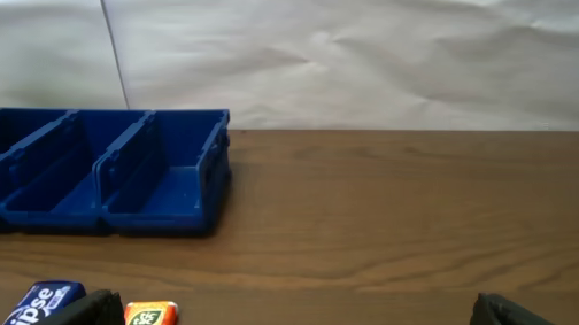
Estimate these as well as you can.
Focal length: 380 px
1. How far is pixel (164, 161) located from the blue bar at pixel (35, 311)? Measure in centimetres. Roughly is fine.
29 centimetres
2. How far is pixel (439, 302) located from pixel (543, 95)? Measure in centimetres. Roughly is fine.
53 centimetres
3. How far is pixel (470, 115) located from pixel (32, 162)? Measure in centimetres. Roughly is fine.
67 centimetres
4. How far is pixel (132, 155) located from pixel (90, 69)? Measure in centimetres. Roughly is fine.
26 centimetres
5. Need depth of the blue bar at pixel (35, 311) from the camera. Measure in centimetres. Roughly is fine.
26 centimetres
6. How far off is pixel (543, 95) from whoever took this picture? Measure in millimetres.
659 millimetres
